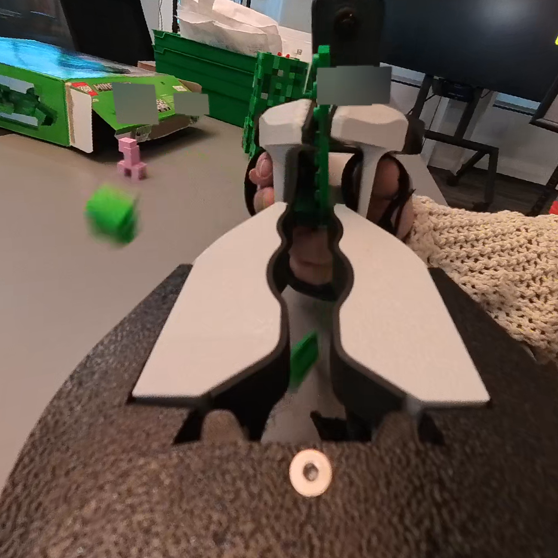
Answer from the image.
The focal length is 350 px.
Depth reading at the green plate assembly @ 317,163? 4.5 in
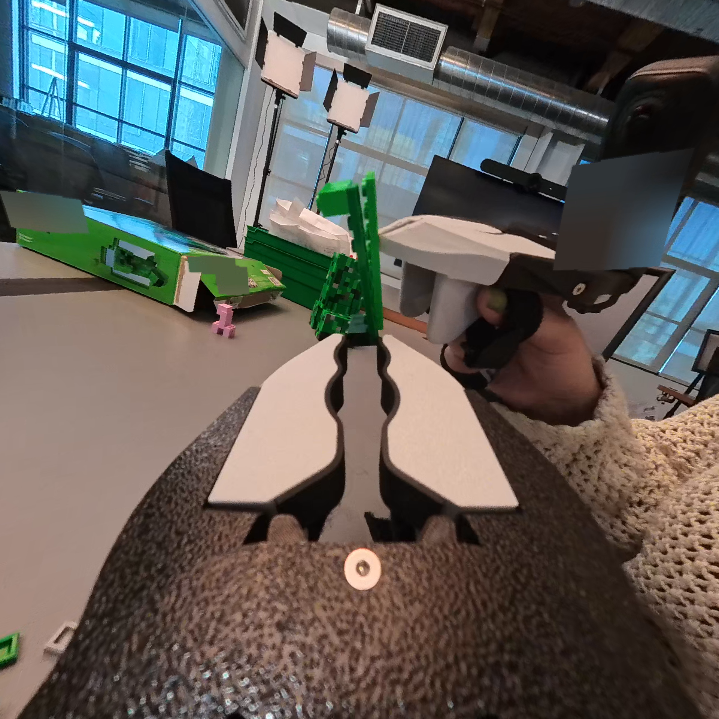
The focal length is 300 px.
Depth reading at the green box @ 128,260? 16.3 in
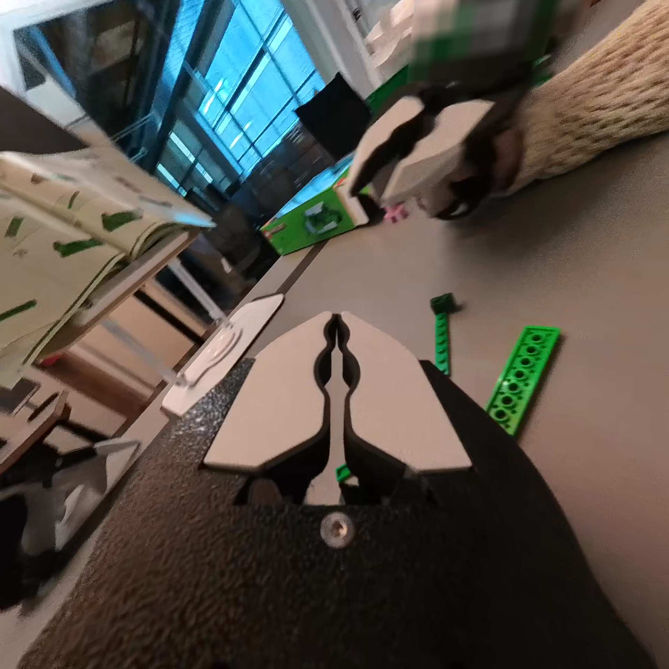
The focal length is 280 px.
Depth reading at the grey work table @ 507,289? 7.5 in
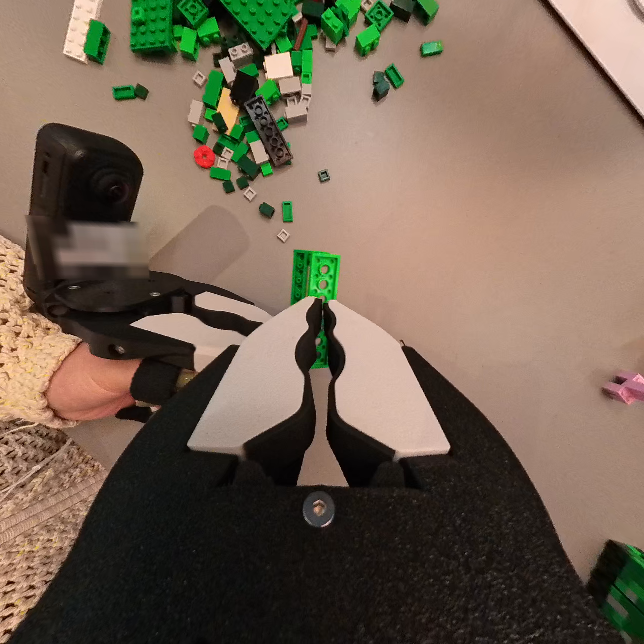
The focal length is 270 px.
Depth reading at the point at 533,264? 9.3 in
